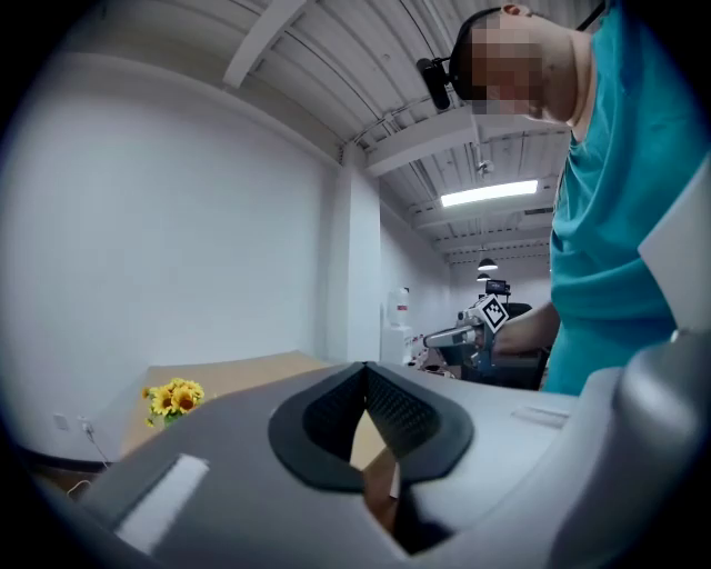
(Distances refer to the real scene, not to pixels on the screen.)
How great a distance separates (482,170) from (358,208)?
125.9 cm

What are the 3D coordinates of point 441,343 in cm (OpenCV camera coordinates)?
(17.2, 12.5, 30.9)

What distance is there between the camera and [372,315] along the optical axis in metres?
1.591

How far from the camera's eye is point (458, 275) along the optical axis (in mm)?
4601

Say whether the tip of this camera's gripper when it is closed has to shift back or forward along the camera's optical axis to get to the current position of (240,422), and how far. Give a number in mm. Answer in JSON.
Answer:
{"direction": "back", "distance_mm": 62}

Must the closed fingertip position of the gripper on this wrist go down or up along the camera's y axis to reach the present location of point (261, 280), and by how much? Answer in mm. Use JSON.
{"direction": "up", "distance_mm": 66}

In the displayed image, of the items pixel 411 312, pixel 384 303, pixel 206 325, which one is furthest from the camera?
pixel 411 312

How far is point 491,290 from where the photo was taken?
755 mm

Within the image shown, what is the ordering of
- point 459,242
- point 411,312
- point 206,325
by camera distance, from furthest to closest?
point 459,242 > point 411,312 > point 206,325

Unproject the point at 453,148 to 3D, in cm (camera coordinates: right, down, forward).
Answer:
(114.0, -158.1, 149.6)

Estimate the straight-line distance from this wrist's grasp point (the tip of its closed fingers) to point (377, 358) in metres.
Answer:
1.683

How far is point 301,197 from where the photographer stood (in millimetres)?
1265

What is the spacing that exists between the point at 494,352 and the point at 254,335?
3.900 feet

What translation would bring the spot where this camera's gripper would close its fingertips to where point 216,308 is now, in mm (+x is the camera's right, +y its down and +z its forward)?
(-812, 95, 680)

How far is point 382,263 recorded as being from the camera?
2.236 metres

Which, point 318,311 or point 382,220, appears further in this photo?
point 382,220

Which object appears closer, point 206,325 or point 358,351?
point 206,325

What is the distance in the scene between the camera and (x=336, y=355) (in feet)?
4.467

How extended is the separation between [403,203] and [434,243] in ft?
6.738

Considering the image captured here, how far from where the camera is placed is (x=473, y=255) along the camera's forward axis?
4.227 metres

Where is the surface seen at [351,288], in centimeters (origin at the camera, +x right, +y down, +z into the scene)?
(-4.3, 4.8, 137.9)

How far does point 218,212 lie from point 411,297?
114.18 inches

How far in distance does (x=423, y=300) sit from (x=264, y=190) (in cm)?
339.3

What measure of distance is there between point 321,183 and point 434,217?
235.3 centimetres

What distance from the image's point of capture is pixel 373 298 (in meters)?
1.625

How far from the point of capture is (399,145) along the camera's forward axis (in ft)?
4.485
